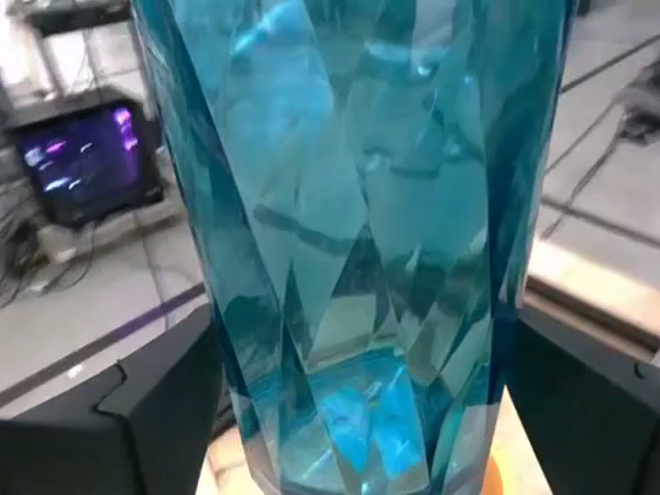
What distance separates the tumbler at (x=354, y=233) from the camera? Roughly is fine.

Approx. 72 millimeters.

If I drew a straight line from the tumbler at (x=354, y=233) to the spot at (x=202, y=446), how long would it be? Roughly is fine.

Approx. 53 millimeters.

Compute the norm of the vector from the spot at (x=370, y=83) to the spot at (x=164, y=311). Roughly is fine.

Approx. 1850 millimeters.

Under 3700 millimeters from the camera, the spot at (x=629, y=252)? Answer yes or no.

Yes.

